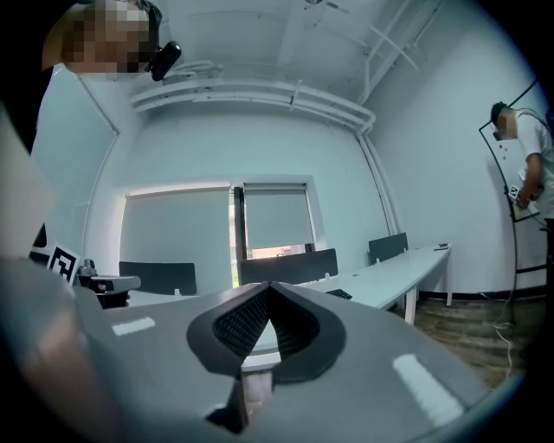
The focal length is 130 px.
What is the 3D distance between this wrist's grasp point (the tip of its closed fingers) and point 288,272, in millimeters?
915

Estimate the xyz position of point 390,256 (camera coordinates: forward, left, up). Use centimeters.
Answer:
(114.8, -127.1, -42.2)

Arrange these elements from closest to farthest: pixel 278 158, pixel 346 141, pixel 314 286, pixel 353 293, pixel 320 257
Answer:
pixel 353 293 → pixel 314 286 → pixel 320 257 → pixel 278 158 → pixel 346 141

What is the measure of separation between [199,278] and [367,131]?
3.001m

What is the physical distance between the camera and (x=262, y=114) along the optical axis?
1464 millimetres

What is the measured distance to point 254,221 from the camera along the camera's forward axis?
126.5cm

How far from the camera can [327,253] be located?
103.9 cm

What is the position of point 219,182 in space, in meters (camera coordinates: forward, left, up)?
(1.211, 0.560, 0.360)

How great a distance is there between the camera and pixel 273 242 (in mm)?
1256

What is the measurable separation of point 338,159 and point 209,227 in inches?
65.20

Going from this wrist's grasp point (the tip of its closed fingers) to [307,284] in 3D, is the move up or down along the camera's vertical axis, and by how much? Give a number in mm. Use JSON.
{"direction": "down", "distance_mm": 465}

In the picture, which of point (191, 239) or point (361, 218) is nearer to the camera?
point (191, 239)

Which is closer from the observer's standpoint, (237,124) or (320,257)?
(320,257)

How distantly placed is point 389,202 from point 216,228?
85.40 inches

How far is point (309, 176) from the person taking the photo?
1346 mm

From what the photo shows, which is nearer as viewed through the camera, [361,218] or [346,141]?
[361,218]

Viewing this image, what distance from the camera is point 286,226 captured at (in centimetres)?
132.6

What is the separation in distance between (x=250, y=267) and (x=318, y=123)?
207.1cm

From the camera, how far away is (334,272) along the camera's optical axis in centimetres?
101.0

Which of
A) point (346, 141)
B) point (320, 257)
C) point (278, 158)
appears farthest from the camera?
point (346, 141)

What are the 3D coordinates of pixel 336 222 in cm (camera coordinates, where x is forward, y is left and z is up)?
(123.1, -59.6, -4.3)

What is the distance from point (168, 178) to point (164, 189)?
0.543 feet

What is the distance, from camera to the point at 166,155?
108.0cm

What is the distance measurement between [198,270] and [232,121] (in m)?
1.671

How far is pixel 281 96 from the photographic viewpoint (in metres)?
1.237

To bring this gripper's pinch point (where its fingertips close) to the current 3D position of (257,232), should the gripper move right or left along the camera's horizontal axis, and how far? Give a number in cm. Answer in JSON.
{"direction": "left", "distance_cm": 17.3}

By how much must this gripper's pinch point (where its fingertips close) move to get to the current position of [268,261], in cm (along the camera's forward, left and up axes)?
(83.0, 4.8, -26.6)
